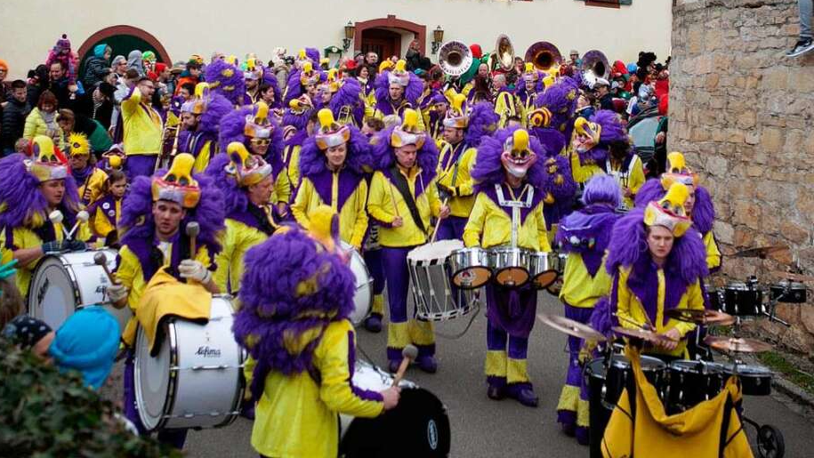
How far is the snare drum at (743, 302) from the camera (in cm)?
644.9
